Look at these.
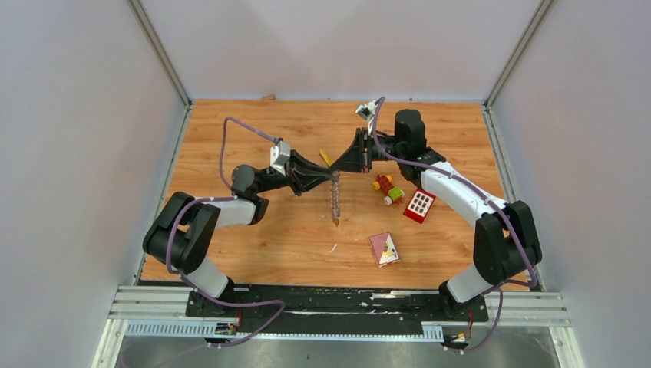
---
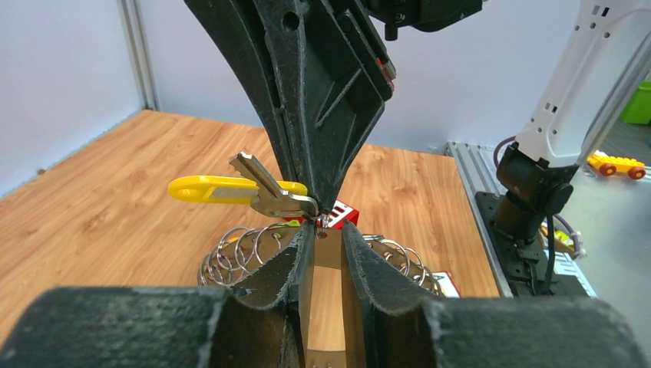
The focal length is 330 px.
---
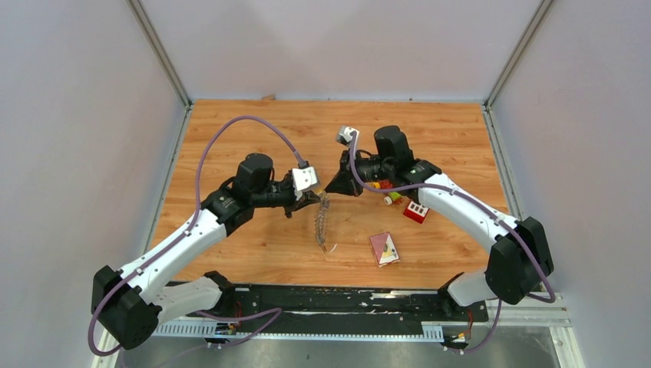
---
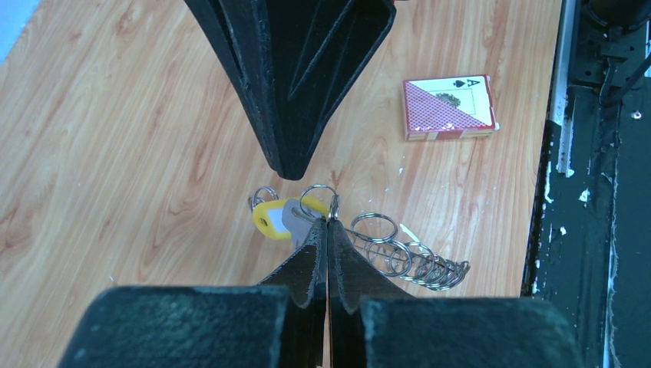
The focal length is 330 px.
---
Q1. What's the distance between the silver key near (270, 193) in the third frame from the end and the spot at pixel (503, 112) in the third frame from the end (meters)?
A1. 0.761 meters.

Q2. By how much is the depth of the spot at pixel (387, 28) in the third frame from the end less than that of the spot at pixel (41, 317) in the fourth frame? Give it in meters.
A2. 0.107 meters.

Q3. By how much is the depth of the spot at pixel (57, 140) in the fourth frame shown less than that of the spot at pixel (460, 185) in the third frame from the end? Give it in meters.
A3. 0.218 meters.

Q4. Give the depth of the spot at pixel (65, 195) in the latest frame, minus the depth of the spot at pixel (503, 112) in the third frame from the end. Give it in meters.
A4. -0.343 meters.

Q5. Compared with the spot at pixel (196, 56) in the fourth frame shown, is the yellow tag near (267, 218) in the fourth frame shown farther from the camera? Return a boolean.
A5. False

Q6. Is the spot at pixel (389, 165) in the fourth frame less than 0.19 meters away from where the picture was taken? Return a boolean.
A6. False

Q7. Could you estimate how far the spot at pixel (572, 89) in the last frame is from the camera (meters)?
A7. 0.365 meters.

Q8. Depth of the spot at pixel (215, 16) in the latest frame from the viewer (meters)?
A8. 0.105 meters.

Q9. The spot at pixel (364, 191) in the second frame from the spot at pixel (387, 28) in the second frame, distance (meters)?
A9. 0.359 meters.

